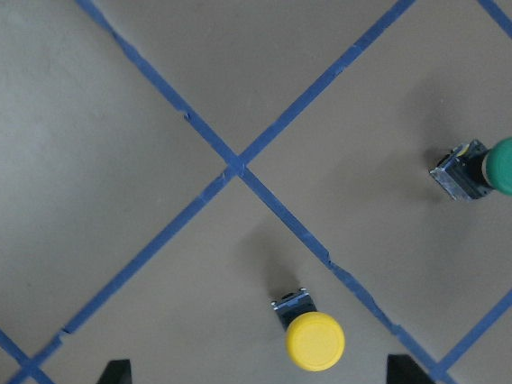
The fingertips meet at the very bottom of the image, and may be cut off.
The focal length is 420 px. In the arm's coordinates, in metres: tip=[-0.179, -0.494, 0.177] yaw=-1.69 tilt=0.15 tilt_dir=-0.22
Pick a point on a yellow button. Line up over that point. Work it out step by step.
Yellow button: pixel (315, 335)
Going straight down, the gripper lands at: (237, 294)
Gap right in the image ≈ 0.049 m
Gap up in the image ≈ -0.018 m
Image right, in the arm's axes = (cos(yaw), sin(yaw)) = (cos(-1.69), sin(-1.69)) = (-0.119, -0.993)
Image up, in the arm's axes = (-sin(yaw), cos(yaw)) = (0.993, -0.119)
Move = gap right × image right + gap up × image up = 0.049 × (-0.119, -0.993) + (-0.018) × (0.993, -0.119) = (-0.024, -0.047) m
Goal = tip + move = (-0.179, -0.494) + (-0.024, -0.047) = (-0.203, -0.541) m
Distance to move = √((-0.024)² + (-0.047)²) = 0.053 m
Lined up to begin with (within 0.02 m)? 0.053 ≥ 0.02, so no
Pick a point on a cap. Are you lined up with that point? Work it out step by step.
Cap: pixel (498, 160)
Going straight down, the gripper lands at: (237, 294)
Gap right in the image ≈ 0.172 m
Gap up in the image ≈ 0.096 m
Image right, in the arm's axes = (cos(yaw), sin(yaw)) = (cos(-1.69), sin(-1.69)) = (-0.119, -0.993)
Image up, in the arm's axes = (-sin(yaw), cos(yaw)) = (0.993, -0.119)
Move = gap right × image right + gap up × image up = 0.172 × (-0.119, -0.993) + 0.096 × (0.993, -0.119) = (0.075, -0.182) m
Goal = tip + move = (-0.179, -0.494) + (0.075, -0.182) = (-0.104, -0.676) m
Distance to move = √(0.075² + (-0.182)²) = 0.197 m
Lined up (within 0.02 m)? 0.197 ≥ 0.02, so no
